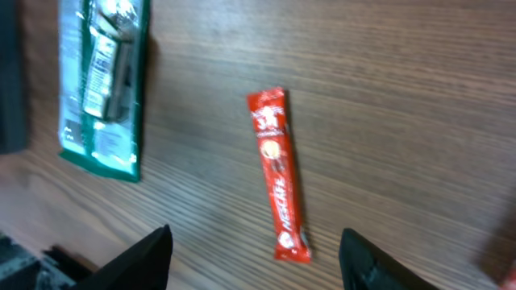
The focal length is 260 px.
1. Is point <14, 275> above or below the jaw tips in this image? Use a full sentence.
Point <14, 275> appears below the jaw tips in the image.
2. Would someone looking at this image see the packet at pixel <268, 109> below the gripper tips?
No.
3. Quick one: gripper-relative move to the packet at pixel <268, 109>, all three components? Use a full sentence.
Measured from the fingertips in the gripper frame, the packet at pixel <268, 109> lies 10 mm to the right, 7 mm up and 141 mm forward.
